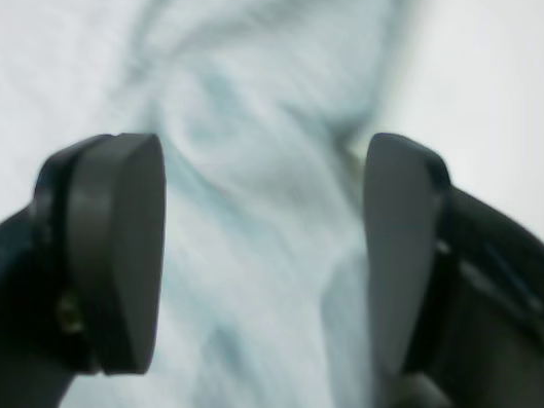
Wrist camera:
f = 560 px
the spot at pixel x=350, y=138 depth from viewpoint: 7.5 inches
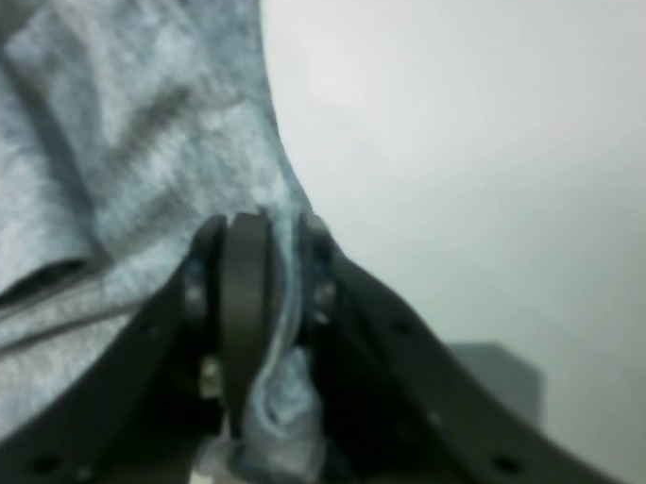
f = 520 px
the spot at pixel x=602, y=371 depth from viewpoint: 4.9 inches
